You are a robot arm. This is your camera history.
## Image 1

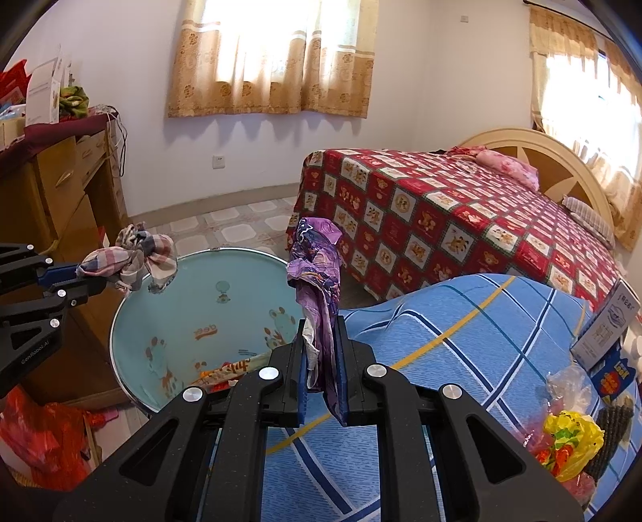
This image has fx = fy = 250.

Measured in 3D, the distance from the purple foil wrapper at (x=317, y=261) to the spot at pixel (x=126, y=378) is 0.187 metres.
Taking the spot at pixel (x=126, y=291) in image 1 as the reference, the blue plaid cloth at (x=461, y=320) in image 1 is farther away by 0.066 metres.
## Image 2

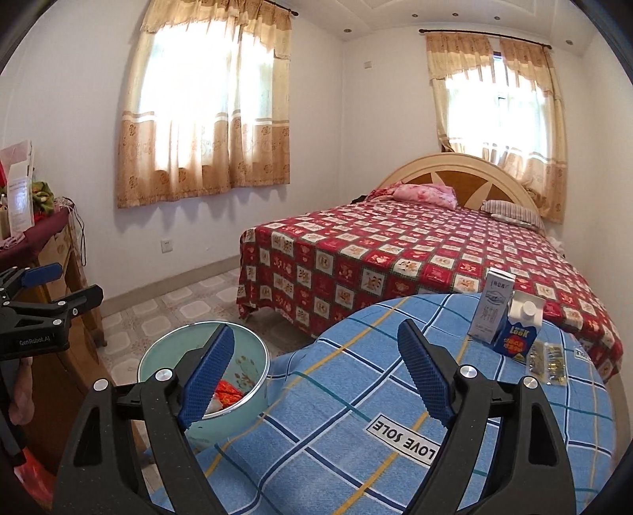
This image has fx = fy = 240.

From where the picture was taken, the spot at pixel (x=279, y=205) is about 2.341 metres away.
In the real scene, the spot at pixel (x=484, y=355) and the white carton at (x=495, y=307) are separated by 0.086 metres, point to point.
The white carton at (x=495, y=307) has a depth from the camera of 0.331 metres.
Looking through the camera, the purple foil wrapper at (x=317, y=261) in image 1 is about 0.132 metres away.
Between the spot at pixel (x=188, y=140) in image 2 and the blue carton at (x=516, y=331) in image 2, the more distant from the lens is the spot at pixel (x=188, y=140) in image 2.
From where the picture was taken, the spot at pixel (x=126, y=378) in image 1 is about 0.144 metres away.
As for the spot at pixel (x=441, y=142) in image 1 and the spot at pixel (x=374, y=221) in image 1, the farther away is the spot at pixel (x=441, y=142) in image 1.
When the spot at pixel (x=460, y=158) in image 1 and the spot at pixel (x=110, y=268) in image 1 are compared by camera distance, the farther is the spot at pixel (x=460, y=158) in image 1.
